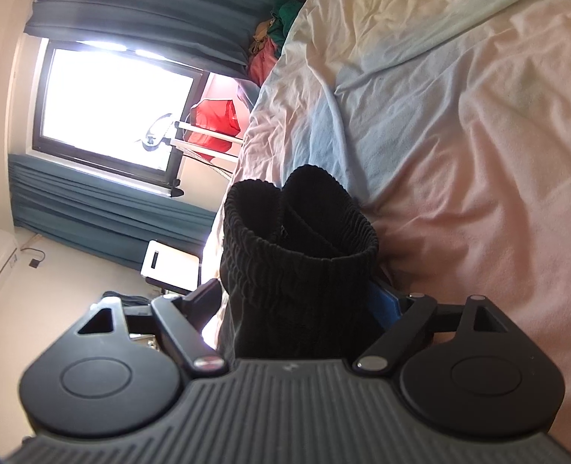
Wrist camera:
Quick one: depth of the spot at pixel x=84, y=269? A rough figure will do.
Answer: Around 7 feet
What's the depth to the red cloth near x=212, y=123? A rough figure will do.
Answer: Around 5 feet
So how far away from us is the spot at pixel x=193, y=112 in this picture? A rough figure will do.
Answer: Around 5 feet
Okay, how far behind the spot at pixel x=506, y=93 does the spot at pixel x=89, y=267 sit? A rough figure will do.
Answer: Around 6 feet
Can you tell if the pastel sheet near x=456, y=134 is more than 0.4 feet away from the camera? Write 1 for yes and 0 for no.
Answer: 1
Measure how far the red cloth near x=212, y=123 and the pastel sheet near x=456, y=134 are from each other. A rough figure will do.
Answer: Around 5 feet
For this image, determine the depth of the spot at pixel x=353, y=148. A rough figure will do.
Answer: Around 1 foot
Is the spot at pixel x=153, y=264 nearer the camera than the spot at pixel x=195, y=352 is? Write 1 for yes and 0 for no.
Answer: 0
